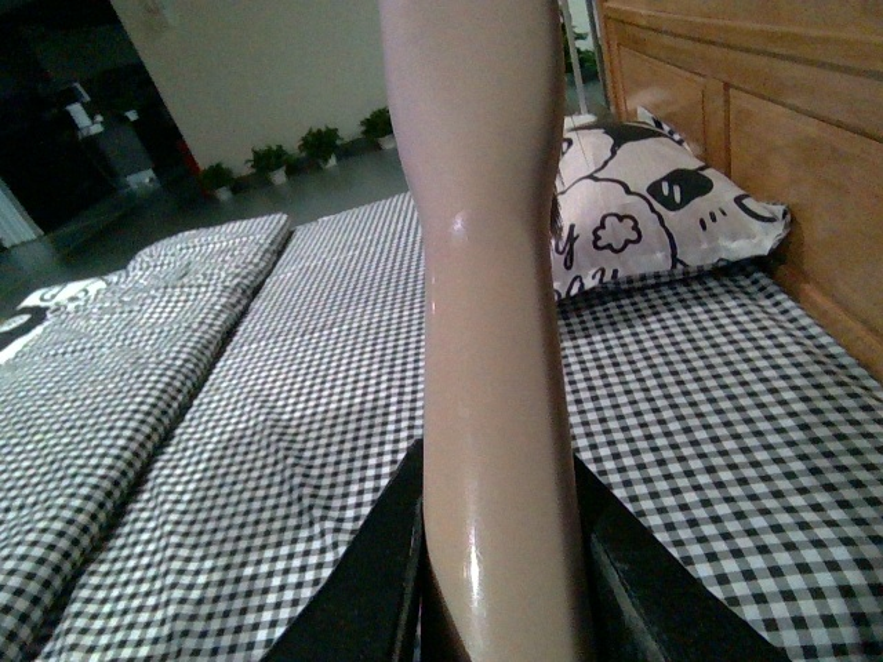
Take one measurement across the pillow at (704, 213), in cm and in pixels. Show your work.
Real span ~ 30.4 cm
Endpoints: (560, 210), (789, 215)
Apparent span = sqrt((789 - 560)**2 + (215 - 210)**2) = 229 px
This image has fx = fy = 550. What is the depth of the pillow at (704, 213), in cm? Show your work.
Depth = focal length * real span / apparent span = 550 * 30.4 / 229 = 73.0 cm
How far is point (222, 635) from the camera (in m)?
0.575
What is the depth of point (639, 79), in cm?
126.8
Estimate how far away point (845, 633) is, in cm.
41.6
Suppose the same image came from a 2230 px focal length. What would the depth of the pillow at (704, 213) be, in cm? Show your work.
Depth = focal length * real span / apparent span = 2230 * 30.4 / 229 = 296.0 cm
